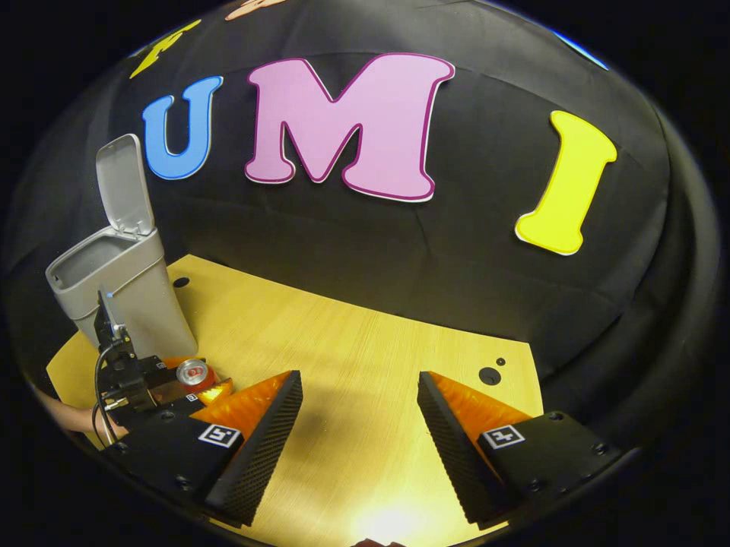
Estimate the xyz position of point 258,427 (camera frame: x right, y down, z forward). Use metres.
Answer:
(-0.043, 0.072, 0.074)

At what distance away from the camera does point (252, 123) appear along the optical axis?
0.34 meters

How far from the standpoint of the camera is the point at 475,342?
1.719ft

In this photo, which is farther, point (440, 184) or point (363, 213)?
point (363, 213)

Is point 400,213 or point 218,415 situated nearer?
point 218,415

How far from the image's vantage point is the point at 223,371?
378 mm

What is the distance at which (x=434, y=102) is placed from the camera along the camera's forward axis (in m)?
0.26

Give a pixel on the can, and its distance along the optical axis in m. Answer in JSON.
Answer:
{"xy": [194, 372], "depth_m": 0.261}

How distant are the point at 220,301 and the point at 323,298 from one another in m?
0.27

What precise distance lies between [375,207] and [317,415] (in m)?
0.41

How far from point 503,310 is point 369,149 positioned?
44.9 cm

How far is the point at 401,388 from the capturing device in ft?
1.34

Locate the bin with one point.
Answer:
[123,296]

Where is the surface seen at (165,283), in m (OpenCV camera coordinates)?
(-0.318, 0.016, 0.294)

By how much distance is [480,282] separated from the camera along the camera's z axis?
17.48 inches

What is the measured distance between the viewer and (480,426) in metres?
0.08

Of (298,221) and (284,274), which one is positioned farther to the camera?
(284,274)

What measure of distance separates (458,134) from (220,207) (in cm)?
52.9

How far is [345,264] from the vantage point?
0.52m
